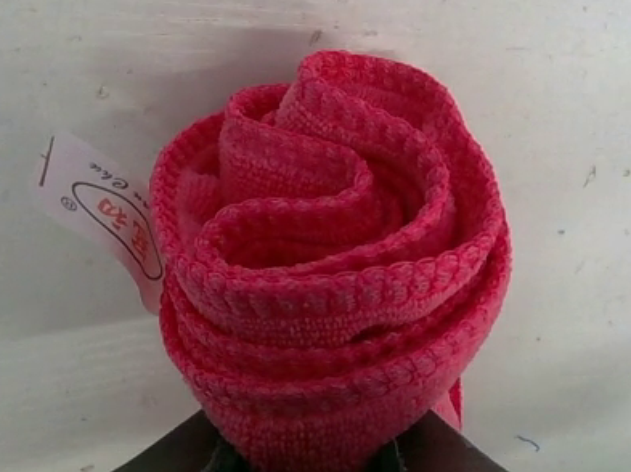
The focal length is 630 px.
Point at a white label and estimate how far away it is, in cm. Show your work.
Location: (97, 206)
Edge pixels: (90, 239), (140, 187)
Apparent size = sqrt((140 - 90)^2 + (239 - 187)^2) = 72 px
True size: about 1.6 cm
Depth = focal length * true size / apparent size = 630 * 1.6 / 72 = 14.0 cm
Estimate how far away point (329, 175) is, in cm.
10.6
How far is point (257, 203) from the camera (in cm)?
9.6
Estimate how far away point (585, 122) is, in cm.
17.7
